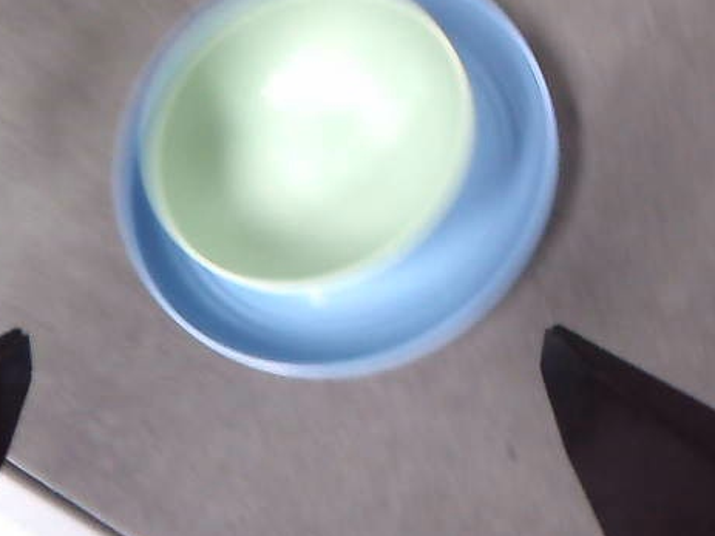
Measure the sideways offset of the green bowl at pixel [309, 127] from the jaws. -> Right by 0.011 metres
Measure the sideways offset of the blue plate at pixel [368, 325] from the jaws. -> Right by 0.036 metres
Estimate how much forward motion is left before the fingertips draw level with the blue plate. -> 0.161 metres
